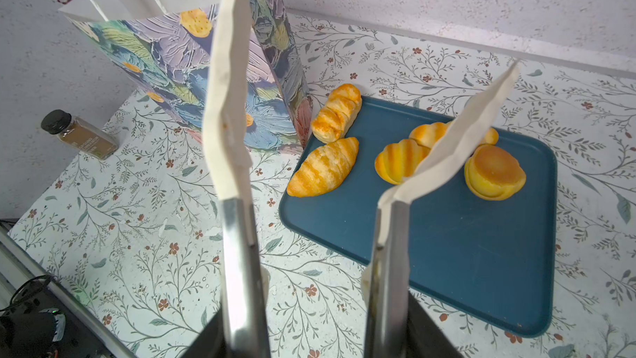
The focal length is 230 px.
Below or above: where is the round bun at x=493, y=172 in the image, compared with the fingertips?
above
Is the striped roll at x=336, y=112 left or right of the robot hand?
right
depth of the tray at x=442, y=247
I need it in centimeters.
about 33.4 centimetres
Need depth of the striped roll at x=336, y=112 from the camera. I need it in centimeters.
about 41.1 centimetres
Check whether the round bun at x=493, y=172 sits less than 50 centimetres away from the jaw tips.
yes
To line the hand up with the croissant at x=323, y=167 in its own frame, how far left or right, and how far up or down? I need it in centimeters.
0.5 centimetres right, 8.6 centimetres down
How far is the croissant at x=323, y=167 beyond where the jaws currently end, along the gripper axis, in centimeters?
about 26.1 centimetres
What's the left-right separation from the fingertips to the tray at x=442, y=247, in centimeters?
17.5 centimetres right
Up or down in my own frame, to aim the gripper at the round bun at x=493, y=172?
down
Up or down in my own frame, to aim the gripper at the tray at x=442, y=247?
down
